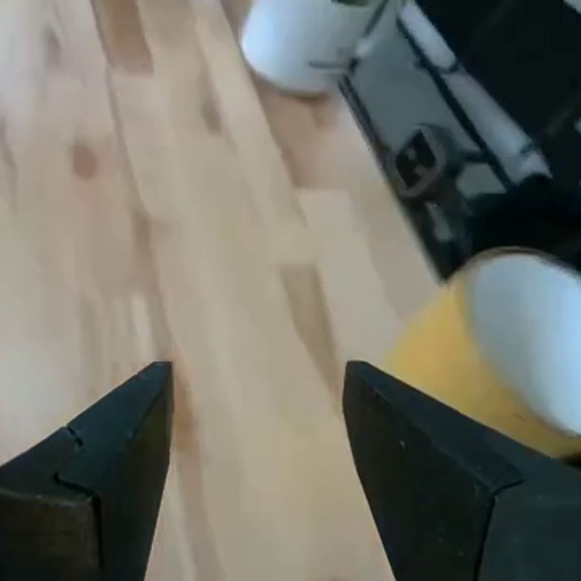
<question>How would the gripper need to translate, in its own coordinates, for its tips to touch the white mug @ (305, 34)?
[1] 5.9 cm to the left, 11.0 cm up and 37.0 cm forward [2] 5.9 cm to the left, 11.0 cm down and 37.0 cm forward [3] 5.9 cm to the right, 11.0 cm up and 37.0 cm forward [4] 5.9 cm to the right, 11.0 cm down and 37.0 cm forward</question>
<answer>[3]</answer>
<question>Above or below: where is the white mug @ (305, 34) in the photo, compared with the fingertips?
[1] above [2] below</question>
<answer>[1]</answer>
